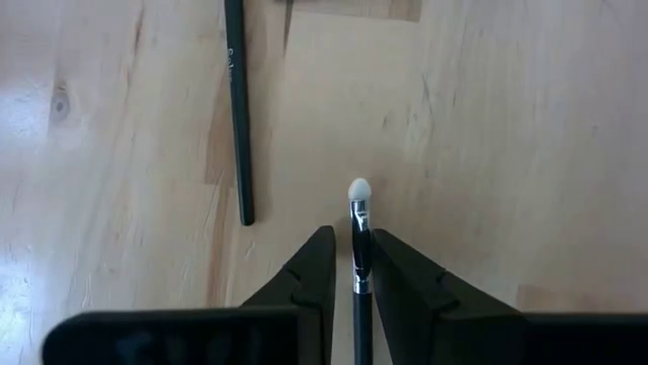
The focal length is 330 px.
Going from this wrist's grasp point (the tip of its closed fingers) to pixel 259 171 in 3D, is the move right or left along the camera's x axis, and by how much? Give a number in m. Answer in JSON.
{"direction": "left", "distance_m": 0.032}

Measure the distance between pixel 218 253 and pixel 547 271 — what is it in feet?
0.330

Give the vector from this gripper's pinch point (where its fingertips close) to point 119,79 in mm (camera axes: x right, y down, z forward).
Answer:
(-80, -55, 0)

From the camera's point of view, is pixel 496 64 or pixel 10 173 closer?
pixel 496 64

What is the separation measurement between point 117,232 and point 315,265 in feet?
0.255

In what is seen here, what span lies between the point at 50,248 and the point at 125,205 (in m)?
0.034

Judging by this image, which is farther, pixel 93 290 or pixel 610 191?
pixel 93 290

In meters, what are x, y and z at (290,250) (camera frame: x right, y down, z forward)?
(-0.012, 0.021, 0.105)

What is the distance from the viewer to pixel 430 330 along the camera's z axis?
6.1 cm

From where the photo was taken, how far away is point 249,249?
107 mm

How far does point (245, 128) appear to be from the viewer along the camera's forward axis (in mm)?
104

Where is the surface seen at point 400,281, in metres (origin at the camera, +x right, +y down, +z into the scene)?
(0.017, 0.022, 0.076)

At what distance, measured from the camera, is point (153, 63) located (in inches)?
4.26

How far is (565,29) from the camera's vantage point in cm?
9.4

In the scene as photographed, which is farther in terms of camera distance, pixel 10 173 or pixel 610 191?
pixel 10 173

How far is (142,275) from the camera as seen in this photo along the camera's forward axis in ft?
0.366

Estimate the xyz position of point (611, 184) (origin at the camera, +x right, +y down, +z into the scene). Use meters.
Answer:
(0.080, 0.000, 0.092)

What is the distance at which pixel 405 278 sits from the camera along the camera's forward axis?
0.072 metres

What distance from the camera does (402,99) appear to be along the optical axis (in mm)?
99

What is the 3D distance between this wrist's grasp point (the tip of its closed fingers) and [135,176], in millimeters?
78

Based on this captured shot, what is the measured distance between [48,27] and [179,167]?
0.068m

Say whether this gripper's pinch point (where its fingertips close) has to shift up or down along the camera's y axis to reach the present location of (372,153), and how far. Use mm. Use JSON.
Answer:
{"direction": "up", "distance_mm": 29}

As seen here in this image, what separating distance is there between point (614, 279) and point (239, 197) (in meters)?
0.113

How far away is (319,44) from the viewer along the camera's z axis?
0.102m
